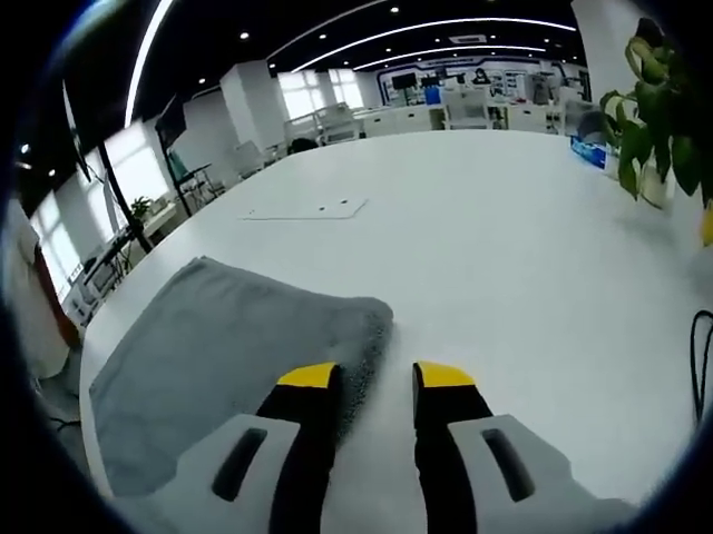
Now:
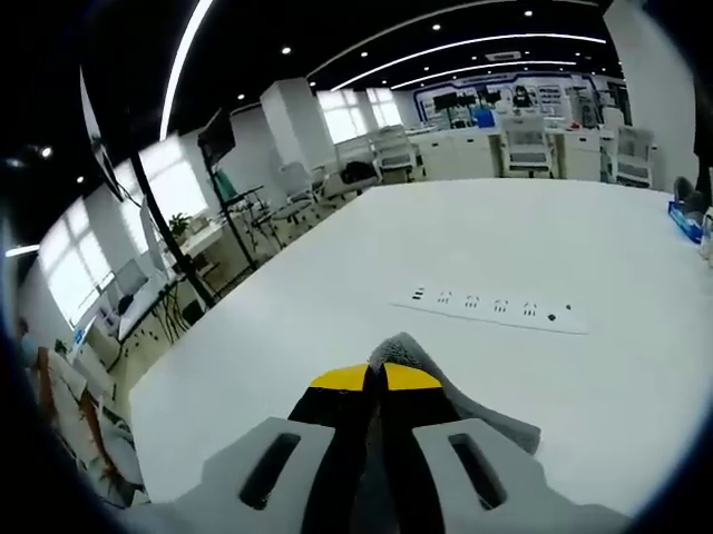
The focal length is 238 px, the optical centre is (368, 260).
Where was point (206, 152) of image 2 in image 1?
[162, 137]
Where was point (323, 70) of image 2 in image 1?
[282, 52]
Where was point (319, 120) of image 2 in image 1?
[276, 101]
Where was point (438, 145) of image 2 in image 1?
[380, 120]
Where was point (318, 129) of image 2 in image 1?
[274, 110]
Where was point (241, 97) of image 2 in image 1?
[202, 81]
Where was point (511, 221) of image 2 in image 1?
[361, 160]
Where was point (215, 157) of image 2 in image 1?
[169, 141]
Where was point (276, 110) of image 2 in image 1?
[235, 93]
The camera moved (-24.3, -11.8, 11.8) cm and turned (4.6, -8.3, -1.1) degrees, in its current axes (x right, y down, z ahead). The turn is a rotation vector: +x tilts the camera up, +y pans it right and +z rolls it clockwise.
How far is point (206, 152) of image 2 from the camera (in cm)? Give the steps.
Match in image 1: (162, 137)
Lens distortion: too large to triangulate
Depth by eye: about 137.3 cm
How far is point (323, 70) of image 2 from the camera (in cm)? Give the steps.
Match in image 1: (282, 52)
Lens distortion: too large to triangulate
Depth by eye: about 375.0 cm
